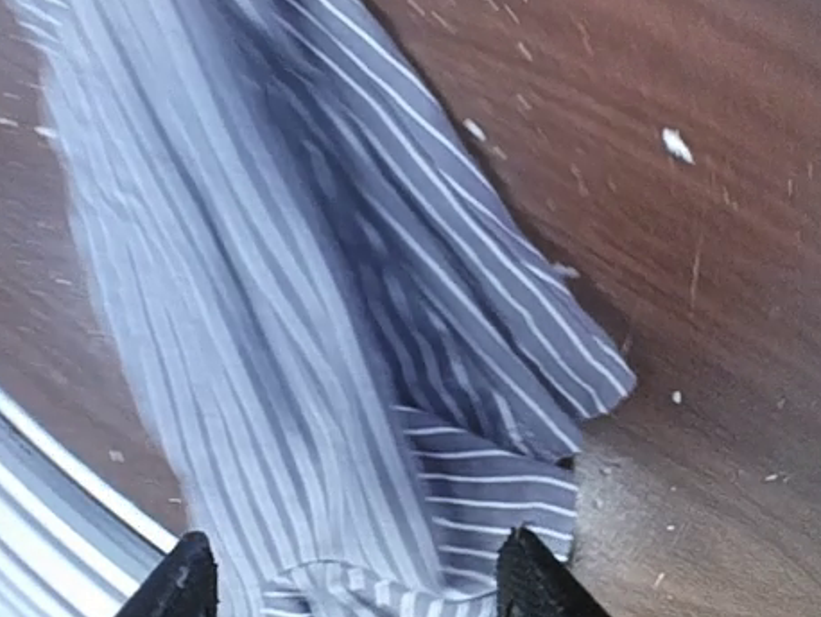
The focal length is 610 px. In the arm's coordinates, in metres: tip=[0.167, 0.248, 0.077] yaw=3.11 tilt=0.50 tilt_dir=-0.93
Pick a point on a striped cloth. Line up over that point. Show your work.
Striped cloth: pixel (364, 370)
Where the gripper would land: (422, 457)
Offset right in the image ≈ -0.014 m
Offset up in the image ≈ 0.022 m
Image right, in the arm's axes = (cos(yaw), sin(yaw)) = (cos(3.11), sin(3.11)) = (-1.000, 0.032)
Image up, in the arm's axes = (-sin(yaw), cos(yaw)) = (-0.032, -1.000)
Move = offset right · image right + offset up · image up = -0.014 · (-1.000, 0.032) + 0.022 · (-0.032, -1.000) = (0.013, -0.022) m
Goal = tip + move = (0.167, 0.248) + (0.013, -0.022) = (0.180, 0.226) m
Distance to move = √(0.013² + (-0.022)²) = 0.026 m
Lined up before moving (within 0.02 m)? 0.026 ≥ 0.02, so no
